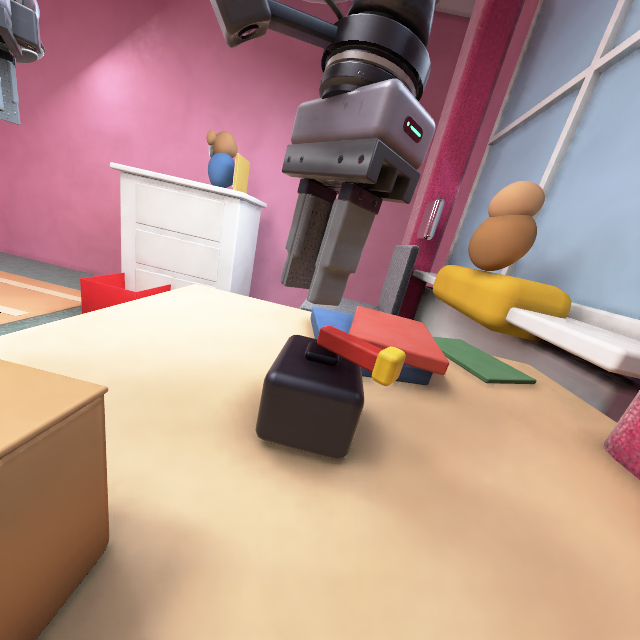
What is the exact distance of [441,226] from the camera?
148.4cm

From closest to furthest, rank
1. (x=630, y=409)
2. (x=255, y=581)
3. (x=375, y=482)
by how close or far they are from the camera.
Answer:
(x=255, y=581), (x=375, y=482), (x=630, y=409)

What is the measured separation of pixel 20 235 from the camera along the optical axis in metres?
2.807

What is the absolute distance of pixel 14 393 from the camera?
0.296 ft

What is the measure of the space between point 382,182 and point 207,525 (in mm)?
229

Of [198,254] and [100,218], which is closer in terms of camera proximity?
[198,254]

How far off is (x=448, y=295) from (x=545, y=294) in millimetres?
304

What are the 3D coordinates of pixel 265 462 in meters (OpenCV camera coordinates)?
(-0.041, 0.107, 0.195)

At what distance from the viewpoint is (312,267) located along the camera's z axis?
229 millimetres

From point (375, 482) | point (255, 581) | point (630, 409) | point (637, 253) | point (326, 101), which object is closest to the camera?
point (255, 581)

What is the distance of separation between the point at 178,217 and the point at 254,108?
1246 millimetres

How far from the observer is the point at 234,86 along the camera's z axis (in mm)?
2224

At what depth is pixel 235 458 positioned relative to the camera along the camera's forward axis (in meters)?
0.193

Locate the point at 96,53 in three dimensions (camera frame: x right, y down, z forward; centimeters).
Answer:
(-194.9, -232.4, 225.7)

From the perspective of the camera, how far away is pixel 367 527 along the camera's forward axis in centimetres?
16.6

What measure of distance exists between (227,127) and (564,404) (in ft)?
9.601

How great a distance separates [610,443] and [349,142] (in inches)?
17.67

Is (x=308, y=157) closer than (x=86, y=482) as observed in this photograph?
No

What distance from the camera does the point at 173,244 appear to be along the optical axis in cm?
194.3

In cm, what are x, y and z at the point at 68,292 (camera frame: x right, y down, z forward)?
(-214.5, -23.5, 220.7)

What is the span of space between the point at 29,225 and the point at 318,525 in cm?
420.7

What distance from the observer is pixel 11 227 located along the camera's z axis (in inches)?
109.89

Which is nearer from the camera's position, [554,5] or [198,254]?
[554,5]
